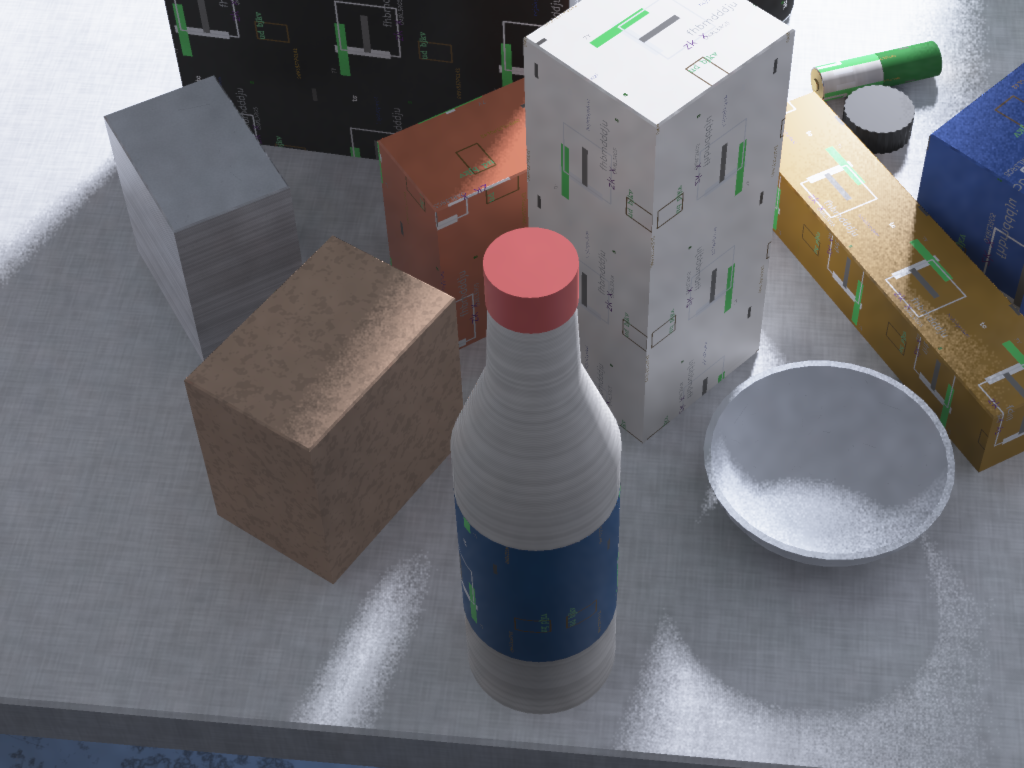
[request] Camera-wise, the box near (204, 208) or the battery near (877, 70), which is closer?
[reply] box
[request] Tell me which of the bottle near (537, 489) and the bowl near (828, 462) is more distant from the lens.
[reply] bowl
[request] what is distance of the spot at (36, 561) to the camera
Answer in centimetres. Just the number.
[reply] 81.1
